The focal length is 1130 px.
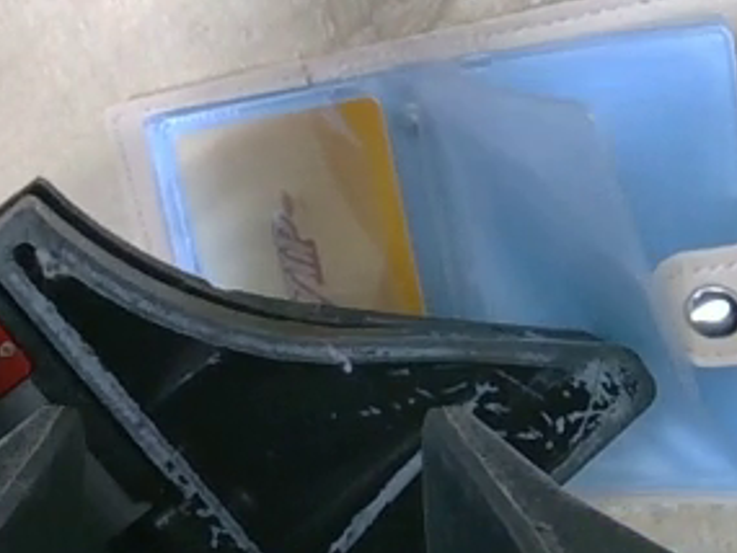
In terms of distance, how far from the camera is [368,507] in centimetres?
19.1

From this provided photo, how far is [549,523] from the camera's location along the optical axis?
0.104 meters

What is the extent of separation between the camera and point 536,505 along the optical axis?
10.8 centimetres

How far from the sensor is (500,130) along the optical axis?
8.92 inches

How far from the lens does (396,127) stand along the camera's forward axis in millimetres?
237

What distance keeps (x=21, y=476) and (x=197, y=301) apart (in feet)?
0.231

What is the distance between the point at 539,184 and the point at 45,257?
0.102 meters

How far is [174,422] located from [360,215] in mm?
80

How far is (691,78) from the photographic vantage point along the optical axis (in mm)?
205

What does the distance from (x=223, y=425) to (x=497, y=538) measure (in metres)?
0.085

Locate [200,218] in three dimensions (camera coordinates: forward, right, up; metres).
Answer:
(0.265, -0.040, 0.014)

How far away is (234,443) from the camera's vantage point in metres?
0.186

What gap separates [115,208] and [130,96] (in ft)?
0.096

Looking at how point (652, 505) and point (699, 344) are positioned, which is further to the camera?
point (652, 505)

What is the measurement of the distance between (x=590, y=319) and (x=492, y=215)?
0.029 m

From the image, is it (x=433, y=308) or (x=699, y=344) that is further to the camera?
(x=433, y=308)

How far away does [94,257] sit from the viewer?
168 mm

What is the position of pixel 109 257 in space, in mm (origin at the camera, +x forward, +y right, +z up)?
(172, -40, 3)

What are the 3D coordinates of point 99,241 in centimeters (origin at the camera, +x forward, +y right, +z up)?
(18.8, -4.6, 0.6)

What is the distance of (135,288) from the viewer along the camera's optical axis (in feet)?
0.564
